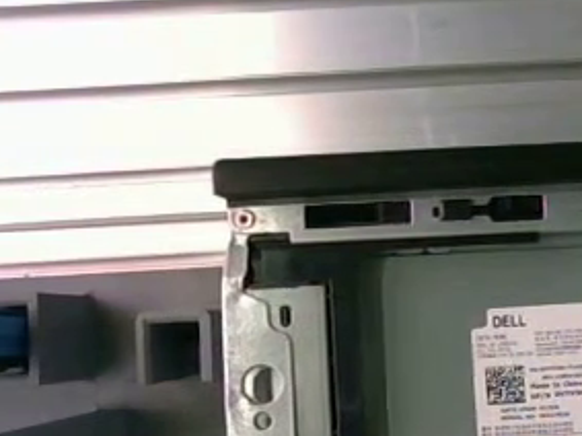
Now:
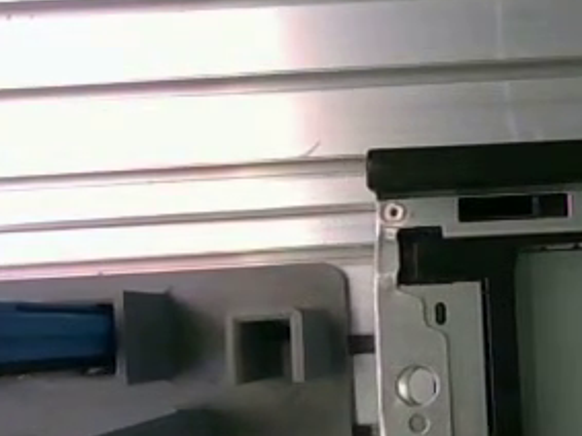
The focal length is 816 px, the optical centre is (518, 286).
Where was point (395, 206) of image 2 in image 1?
[245, 213]
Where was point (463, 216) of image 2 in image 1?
[309, 223]
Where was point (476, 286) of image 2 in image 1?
[319, 290]
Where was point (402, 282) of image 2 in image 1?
[248, 286]
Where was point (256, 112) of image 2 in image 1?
[177, 118]
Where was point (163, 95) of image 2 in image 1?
[86, 102]
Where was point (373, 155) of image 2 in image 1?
[220, 164]
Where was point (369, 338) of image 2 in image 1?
hidden
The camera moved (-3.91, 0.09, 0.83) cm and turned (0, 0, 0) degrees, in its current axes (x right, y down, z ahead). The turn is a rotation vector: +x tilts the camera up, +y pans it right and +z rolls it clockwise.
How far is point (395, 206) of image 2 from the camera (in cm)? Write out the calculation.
Match in image 1: (245, 213)
Lens distortion: small
With the camera's turn undone = (245, 213) rotated by (0, 0, 0) degrees = (245, 213)
Parallax in x = 245 - 395 = -150 px
Pixels from centre = 245 - 518 = -273 px
Depth = (focal length * move right - pixels from centre * move ahead) / parallax = (816 * (-3.91) - (-273) * 0.83) / (-150) = (-3190.56 - (-226.59)) / (-150) = -2963.97 / (-150) = 19.8 cm
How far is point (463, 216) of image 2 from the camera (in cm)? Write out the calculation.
Match in image 1: (309, 223)
Lens distortion: small
With the camera's turn undone = (309, 223) rotated by (0, 0, 0) degrees = (309, 223)
Parallax in x = 309 - 463 = -154 px
Pixels from centre = 309 - 518 = -209 px
Depth = (focal length * move right - pixels from centre * move ahead) / parallax = (816 * (-3.91) - (-209) * 0.83) / (-154) = (-3190.56 - (-173.47)) / (-154) = -3017.09 / (-154) = 19.6 cm
